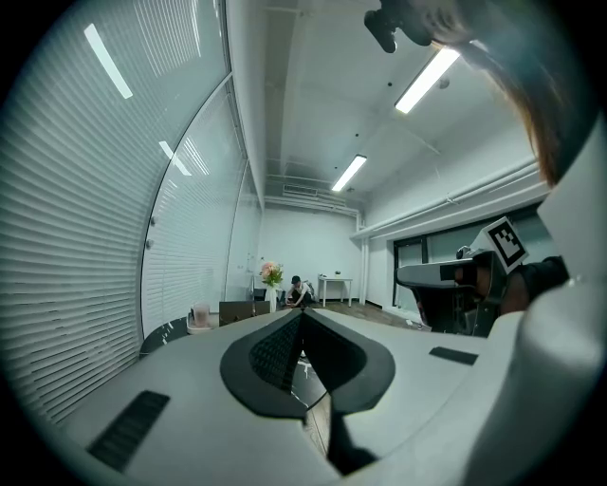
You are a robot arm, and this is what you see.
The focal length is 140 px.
- Which one's nearer, the spot at pixel (279,244) or the spot at pixel (324,113)?
- the spot at pixel (324,113)
- How far from the camera would you say the spot at pixel (434,256) is?
- 2.30 m
- Using depth, how far is the spot at pixel (279,244) from the spot at pixel (435,236)?
- 3.67 m
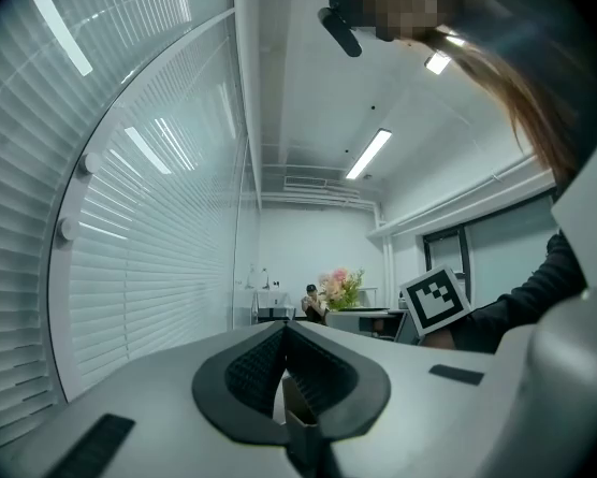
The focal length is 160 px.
- Which one's nearer, the spot at pixel (404,171) or the spot at pixel (383,259)?
- the spot at pixel (404,171)
- How far from the camera would you say the spot at pixel (339,217) is?
- 3.85 m
- Using depth, how far is the spot at pixel (404,171) from the spot at pixel (303,366)?
- 4.16 m
